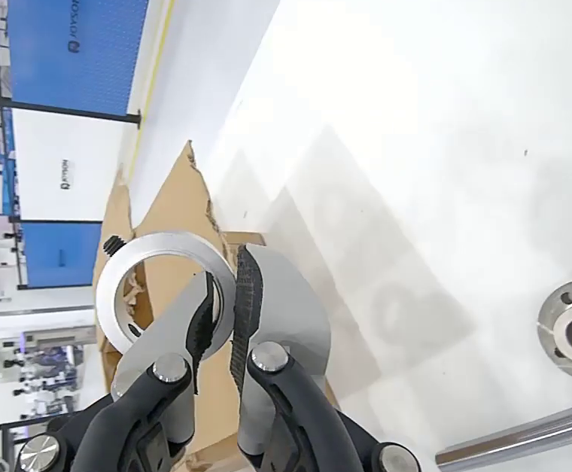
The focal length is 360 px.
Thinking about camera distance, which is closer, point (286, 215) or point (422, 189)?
point (422, 189)

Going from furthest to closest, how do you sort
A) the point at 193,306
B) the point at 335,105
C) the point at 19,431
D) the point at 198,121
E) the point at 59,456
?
the point at 198,121, the point at 19,431, the point at 335,105, the point at 193,306, the point at 59,456

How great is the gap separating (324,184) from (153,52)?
3.027m

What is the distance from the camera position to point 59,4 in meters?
2.289

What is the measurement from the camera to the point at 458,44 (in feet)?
0.870

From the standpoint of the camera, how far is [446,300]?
0.877ft

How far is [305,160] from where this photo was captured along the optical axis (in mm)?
396

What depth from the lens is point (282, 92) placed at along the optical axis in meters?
0.431

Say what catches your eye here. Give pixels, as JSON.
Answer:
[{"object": "metal ring", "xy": [114, 291]}]

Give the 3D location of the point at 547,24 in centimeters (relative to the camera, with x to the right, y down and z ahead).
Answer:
(15.0, -12.2, 22.2)

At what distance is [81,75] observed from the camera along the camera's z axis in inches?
106.11

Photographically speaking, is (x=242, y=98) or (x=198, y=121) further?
(x=198, y=121)

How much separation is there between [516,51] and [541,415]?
0.718ft

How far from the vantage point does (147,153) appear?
3.081 m

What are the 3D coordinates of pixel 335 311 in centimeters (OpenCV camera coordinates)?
(4.4, 7.4, 35.6)

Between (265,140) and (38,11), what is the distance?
9.316 feet

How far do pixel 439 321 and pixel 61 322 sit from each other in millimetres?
4691

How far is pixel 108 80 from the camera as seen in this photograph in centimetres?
280.8
